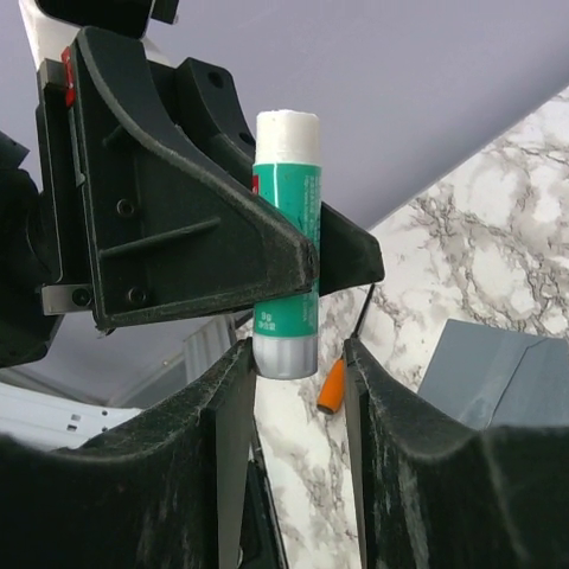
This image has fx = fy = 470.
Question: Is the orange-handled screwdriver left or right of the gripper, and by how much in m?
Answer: My estimate is 0.025 m right.

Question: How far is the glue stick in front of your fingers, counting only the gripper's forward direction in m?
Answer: 0.025 m along the approach axis.

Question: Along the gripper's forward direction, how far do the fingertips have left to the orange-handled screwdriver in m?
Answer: Close to 0.175 m.

